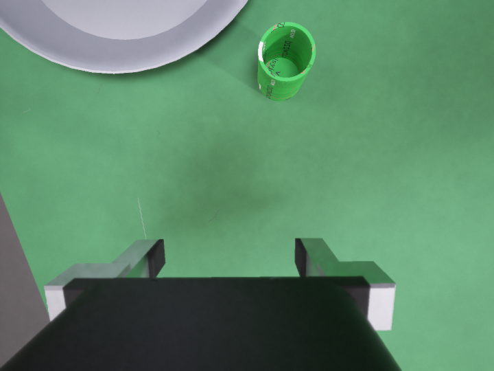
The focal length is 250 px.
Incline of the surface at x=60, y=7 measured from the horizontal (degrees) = 0
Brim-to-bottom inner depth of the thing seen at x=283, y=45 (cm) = 4.4
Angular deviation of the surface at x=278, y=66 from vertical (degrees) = 90
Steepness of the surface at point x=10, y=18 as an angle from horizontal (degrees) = 34
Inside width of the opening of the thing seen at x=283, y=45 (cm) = 3.1
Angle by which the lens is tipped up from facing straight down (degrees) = 4
